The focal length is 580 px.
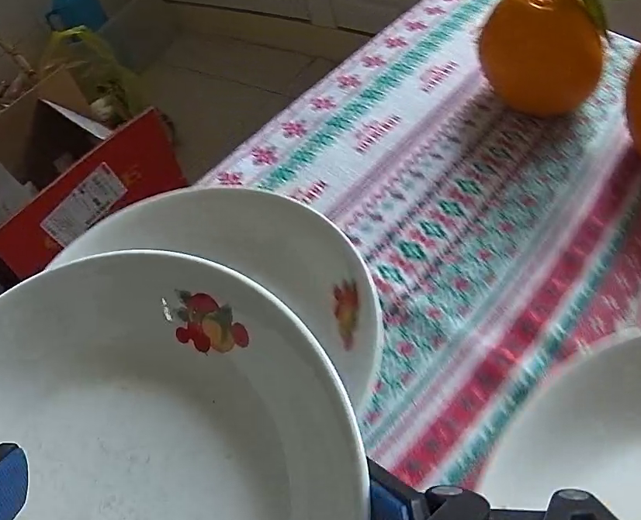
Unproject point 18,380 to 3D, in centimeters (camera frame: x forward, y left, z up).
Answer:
(17.0, 10.0, -3.9)

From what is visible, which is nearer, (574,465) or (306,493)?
(306,493)

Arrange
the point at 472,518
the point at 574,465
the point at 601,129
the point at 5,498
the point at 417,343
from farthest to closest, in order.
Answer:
1. the point at 601,129
2. the point at 417,343
3. the point at 574,465
4. the point at 5,498
5. the point at 472,518

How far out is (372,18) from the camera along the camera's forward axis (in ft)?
4.01

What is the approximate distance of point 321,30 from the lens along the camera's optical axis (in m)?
1.34

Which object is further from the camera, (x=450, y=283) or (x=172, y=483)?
(x=450, y=283)

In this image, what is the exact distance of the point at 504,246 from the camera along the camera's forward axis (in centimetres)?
28.0

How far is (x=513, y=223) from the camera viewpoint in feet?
0.94

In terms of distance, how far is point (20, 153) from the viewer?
3.130 ft

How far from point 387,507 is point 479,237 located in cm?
20.0

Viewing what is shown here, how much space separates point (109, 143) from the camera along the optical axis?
75.5 cm

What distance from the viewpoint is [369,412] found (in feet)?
0.78

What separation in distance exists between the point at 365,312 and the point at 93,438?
117 millimetres

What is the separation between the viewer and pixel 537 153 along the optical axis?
316mm

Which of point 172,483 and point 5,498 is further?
point 172,483

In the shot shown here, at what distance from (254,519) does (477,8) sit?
1.350ft

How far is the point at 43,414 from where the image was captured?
0.17m

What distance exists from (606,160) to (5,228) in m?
0.71

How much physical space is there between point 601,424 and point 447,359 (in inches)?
2.93

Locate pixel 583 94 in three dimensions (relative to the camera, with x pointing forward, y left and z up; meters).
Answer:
(0.307, -0.159, 0.098)

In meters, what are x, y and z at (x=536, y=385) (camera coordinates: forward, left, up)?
(0.233, -0.095, -0.050)

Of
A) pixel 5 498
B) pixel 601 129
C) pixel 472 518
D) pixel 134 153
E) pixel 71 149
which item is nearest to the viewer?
pixel 472 518

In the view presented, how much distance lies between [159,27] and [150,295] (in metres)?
1.67
